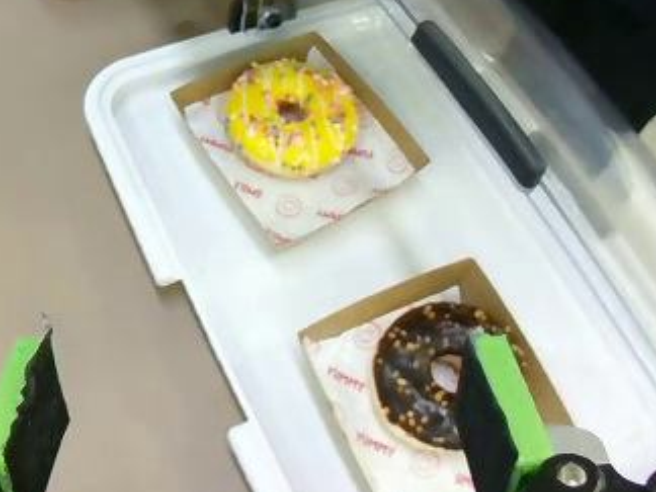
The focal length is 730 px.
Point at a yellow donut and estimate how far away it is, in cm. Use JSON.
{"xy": [290, 112], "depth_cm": 51.1}
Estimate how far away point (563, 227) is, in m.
0.495
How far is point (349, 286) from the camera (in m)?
0.465
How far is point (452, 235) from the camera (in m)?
0.491
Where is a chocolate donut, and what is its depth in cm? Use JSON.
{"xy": [430, 335], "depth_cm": 42.1}
